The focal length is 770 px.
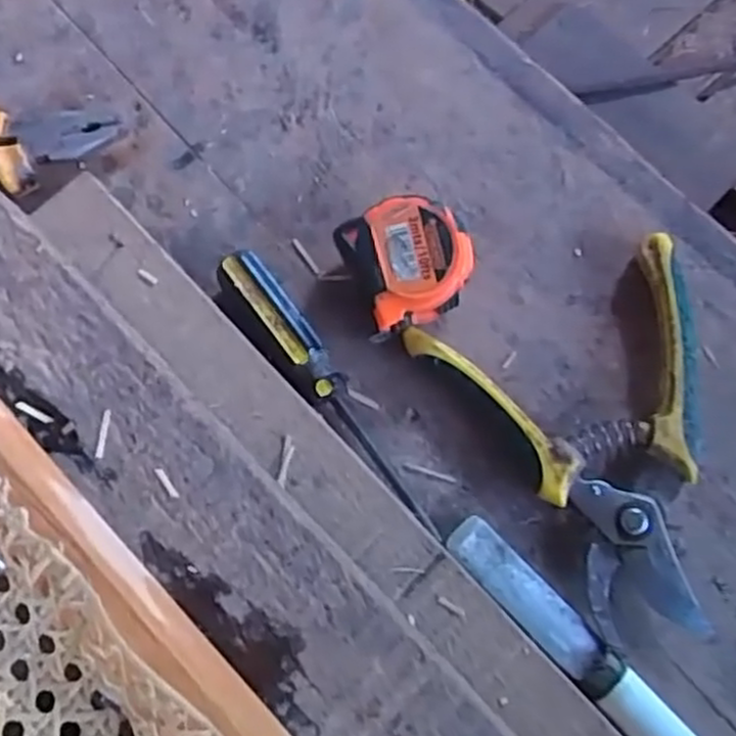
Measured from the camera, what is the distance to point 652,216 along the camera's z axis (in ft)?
1.305

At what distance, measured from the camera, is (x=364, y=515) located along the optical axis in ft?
1.136

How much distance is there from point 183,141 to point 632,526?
306 millimetres

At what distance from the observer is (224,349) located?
365 mm

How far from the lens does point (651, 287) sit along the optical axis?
1.271 feet

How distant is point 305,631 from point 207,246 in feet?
0.699

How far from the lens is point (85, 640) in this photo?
0.805 ft

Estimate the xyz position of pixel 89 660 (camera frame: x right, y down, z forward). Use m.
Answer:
(-0.090, 0.094, 0.248)

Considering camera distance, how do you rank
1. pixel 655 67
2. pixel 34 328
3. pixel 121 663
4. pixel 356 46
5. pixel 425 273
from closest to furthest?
1. pixel 121 663
2. pixel 34 328
3. pixel 425 273
4. pixel 356 46
5. pixel 655 67

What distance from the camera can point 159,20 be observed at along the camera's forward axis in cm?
43.9

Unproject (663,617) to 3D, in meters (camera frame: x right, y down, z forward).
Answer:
(0.136, 0.115, 0.352)

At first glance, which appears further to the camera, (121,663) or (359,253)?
(359,253)

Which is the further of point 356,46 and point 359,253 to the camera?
point 356,46

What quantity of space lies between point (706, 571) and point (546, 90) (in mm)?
264

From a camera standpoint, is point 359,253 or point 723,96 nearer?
point 359,253

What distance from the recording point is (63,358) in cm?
31.0

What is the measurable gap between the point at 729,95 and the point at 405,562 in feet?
3.931

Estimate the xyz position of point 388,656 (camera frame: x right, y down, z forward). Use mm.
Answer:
(8, 106, 281)

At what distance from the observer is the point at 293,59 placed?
0.428 metres

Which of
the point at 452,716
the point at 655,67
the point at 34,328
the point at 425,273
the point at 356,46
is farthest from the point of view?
the point at 655,67

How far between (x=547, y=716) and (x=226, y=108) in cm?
34.3

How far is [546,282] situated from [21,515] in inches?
10.67

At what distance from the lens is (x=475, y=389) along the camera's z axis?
374 millimetres
